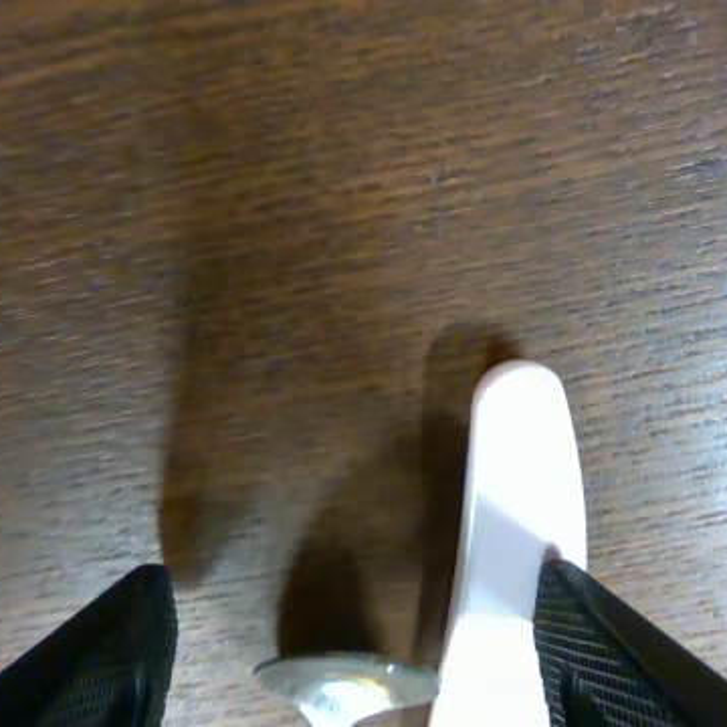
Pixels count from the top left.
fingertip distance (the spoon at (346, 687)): 0.8 in
